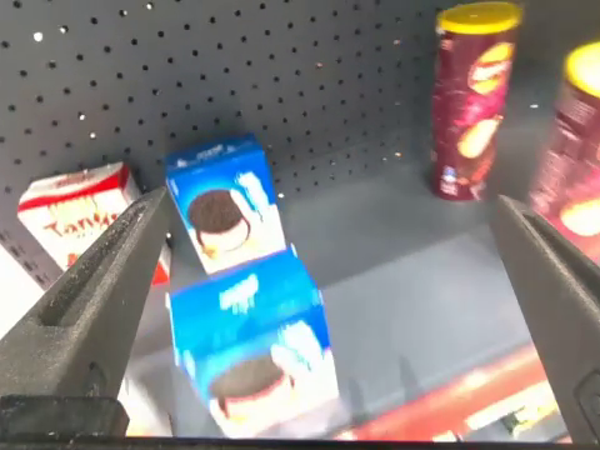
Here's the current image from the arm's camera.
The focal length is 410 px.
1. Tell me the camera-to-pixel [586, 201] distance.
around 312 millimetres
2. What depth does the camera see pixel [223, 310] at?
around 224 millimetres
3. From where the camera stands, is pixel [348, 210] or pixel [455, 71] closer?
pixel [455, 71]
